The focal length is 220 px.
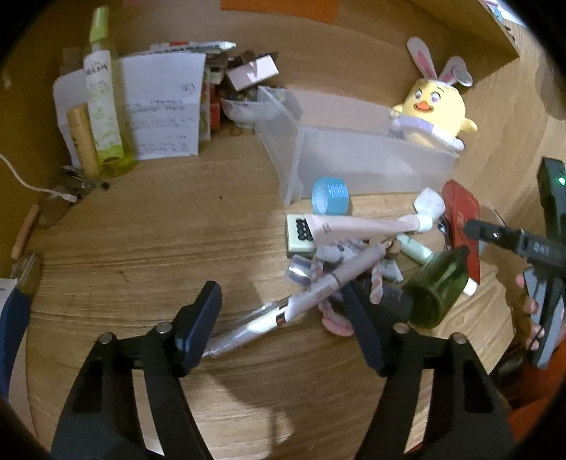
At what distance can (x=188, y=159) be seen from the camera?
9.62 inches

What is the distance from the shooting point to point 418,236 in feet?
0.666

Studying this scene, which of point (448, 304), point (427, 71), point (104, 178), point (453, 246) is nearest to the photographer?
point (448, 304)

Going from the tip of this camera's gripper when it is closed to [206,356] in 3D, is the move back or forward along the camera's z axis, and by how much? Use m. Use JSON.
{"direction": "back", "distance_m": 0.023}

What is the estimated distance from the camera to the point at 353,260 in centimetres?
12.7

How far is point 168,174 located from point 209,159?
0.184 feet

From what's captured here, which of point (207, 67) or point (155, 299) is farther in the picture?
point (207, 67)

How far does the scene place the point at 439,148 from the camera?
0.254 m

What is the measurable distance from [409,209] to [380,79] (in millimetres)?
339

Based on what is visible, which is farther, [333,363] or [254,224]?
[254,224]

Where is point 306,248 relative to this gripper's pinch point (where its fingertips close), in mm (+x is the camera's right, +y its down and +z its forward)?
(16, -21, 23)

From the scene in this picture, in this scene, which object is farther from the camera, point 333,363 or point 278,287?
point 278,287

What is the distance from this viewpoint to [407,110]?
1.203 ft

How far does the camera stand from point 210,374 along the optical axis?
10.0 centimetres

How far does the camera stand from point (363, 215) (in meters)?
0.212

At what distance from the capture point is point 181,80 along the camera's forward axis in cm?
17.9

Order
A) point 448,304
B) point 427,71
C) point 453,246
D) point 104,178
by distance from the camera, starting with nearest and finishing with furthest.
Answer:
point 448,304
point 453,246
point 104,178
point 427,71

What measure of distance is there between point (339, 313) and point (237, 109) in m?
0.290

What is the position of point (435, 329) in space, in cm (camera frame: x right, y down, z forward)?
(12.3, 8.1, 13.0)

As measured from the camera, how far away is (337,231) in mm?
160

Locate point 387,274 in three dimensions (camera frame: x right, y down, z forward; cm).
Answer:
(8.1, 3.5, 15.3)

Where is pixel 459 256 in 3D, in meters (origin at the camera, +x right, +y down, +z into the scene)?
(0.143, 0.022, 0.133)

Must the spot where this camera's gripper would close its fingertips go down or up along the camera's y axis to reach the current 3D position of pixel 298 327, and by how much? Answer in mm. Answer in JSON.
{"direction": "down", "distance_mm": 28}

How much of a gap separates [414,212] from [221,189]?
22.5cm

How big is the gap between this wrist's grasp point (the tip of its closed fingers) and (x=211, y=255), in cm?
6.3

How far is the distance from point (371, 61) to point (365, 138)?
335 mm

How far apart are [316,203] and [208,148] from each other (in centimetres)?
17.2
